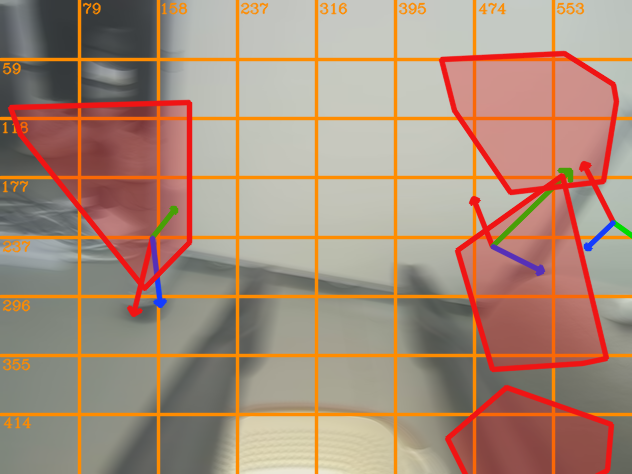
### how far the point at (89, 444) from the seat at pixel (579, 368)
It comes to 757 mm.

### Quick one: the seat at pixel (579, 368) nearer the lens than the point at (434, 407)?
Yes

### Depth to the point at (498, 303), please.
About 653 mm from the camera.

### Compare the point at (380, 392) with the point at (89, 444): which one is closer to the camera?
That's the point at (89, 444).

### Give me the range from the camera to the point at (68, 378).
Close to 563 mm.

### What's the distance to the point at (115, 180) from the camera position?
Looks like 1279 mm.

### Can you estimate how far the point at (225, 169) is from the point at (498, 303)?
Close to 666 mm.

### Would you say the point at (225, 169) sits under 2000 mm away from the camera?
Yes

